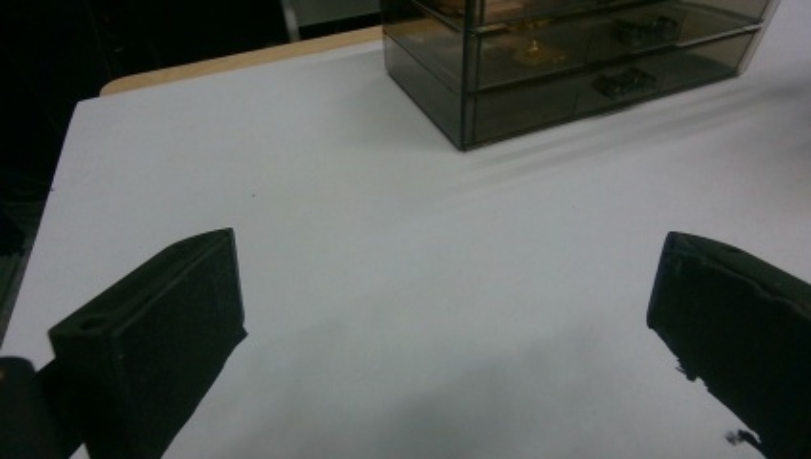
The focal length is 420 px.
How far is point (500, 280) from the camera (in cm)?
18.1
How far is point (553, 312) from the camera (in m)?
0.168
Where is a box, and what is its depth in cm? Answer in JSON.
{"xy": [576, 65], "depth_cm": 24.2}
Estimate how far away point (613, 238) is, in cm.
19.5
